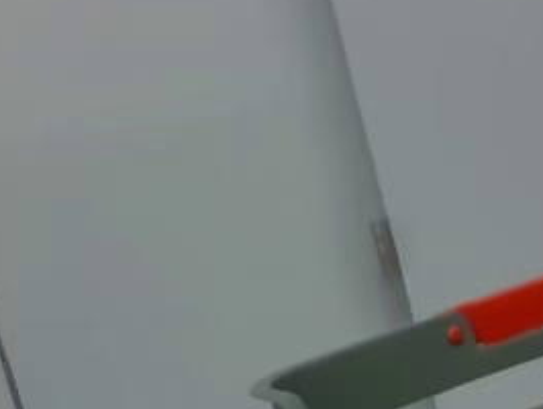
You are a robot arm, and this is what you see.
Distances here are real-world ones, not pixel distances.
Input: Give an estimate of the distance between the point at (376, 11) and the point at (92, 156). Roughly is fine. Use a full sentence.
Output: The distance from the point at (376, 11) to the point at (92, 156) is 222 mm.
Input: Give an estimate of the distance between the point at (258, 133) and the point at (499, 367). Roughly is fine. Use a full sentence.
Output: The distance from the point at (258, 133) to the point at (499, 367) is 337 mm.
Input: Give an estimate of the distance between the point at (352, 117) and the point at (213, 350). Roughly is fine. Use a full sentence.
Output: The distance from the point at (352, 117) to the point at (213, 350) is 205 mm.
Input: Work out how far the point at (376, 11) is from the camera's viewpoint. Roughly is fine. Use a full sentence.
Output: In this image, the depth of the point at (376, 11) is roughly 876 mm.
